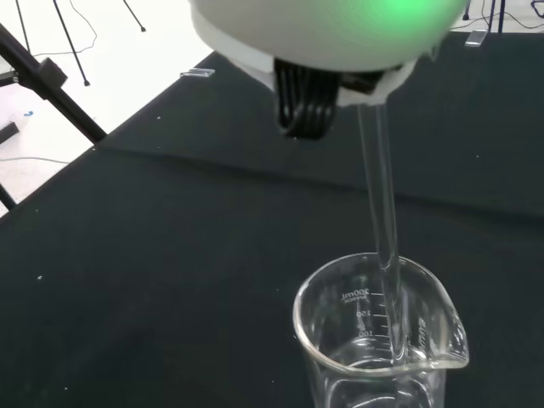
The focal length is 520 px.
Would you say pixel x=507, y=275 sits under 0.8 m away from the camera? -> Yes
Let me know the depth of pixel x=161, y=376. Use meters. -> About 0.331 m
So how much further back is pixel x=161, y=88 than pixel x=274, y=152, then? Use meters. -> About 1.833 m
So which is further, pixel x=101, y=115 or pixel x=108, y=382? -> Pixel x=101, y=115
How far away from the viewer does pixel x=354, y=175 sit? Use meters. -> About 0.461 m
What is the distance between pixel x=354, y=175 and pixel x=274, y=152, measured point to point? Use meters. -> About 0.092 m
